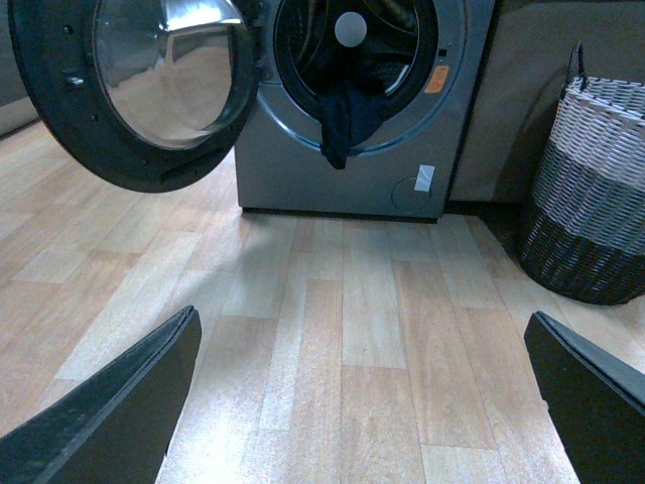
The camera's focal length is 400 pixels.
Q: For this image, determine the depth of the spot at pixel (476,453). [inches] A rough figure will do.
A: about 26 in
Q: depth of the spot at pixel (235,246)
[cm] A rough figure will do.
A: about 111 cm
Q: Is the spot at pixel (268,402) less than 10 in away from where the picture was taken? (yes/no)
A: no
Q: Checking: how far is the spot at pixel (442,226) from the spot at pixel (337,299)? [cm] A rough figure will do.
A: about 50 cm
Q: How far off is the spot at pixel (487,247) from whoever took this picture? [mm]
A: about 1181 mm
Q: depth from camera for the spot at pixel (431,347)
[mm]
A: about 845 mm
